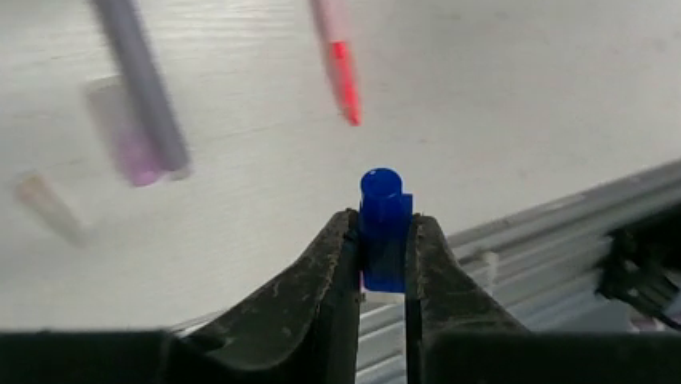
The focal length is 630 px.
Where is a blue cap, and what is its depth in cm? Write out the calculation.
Location: (384, 215)
Edges: (381, 290), (387, 170)
Span in the image = sqrt((387 - 381)^2 + (290 - 170)^2) = 120 px
True span ≈ 2.7 cm
Distance = focal length * true span / span in the image = 630 * 2.7 / 120 = 14.2 cm
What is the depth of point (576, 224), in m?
0.453
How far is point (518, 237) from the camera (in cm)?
41.9
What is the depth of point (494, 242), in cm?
40.6
